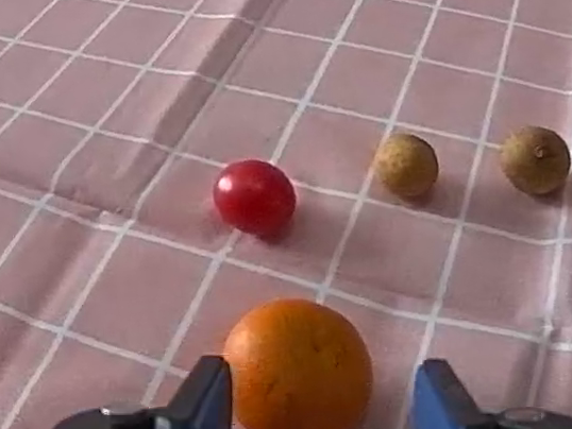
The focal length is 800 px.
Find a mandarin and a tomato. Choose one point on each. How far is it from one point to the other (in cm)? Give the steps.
Mandarin: at (298, 361), depth ≈ 21.9 cm
Tomato: at (251, 193), depth ≈ 28.4 cm
Offset in the image plane ≈ 5.0 cm
Depth offset = 28.4 - 21.9 = 6.5 cm
Straight-line distance = √(offset in the image plane² + depth offset²) = √(5.0² + 6.5²) = 8.2 cm
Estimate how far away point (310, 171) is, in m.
0.320
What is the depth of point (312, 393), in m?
0.217
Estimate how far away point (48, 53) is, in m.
0.375
